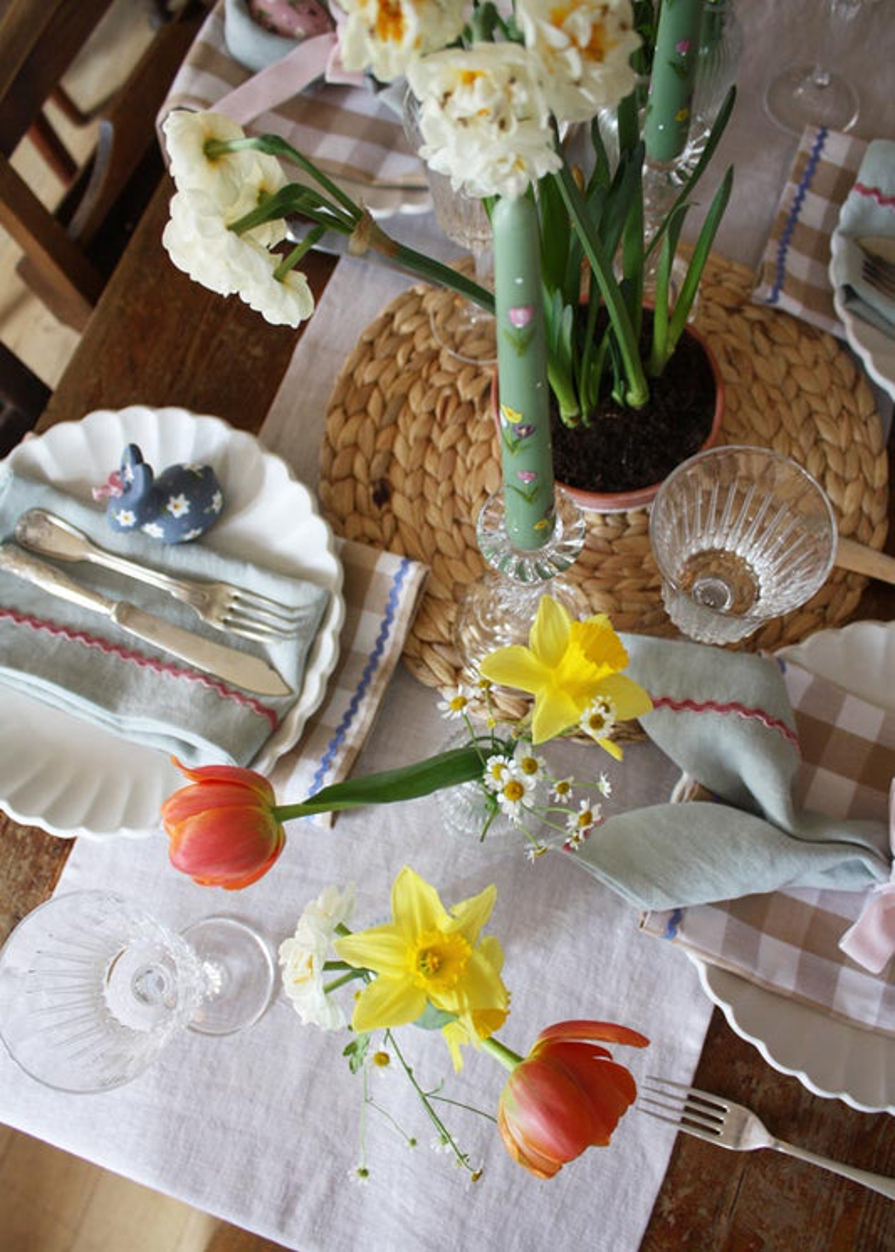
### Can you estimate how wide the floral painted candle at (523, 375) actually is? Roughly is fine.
The physical width of the floral painted candle at (523, 375) comes out to 1 inch.

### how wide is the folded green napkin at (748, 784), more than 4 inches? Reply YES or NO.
YES

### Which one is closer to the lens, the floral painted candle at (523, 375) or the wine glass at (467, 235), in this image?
Out of the floral painted candle at (523, 375) and the wine glass at (467, 235), closest to the camera is the floral painted candle.

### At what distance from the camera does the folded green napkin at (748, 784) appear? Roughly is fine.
The folded green napkin at (748, 784) lies at roughly 37 inches from the camera.

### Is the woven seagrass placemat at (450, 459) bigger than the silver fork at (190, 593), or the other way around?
Regardless of how they appear in the image, the bigger of the woven seagrass placemat at (450, 459) and the silver fork at (190, 593) is the woven seagrass placemat.

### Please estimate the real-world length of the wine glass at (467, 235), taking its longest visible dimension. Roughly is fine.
At full length, the wine glass at (467, 235) measures close to 7 inches.

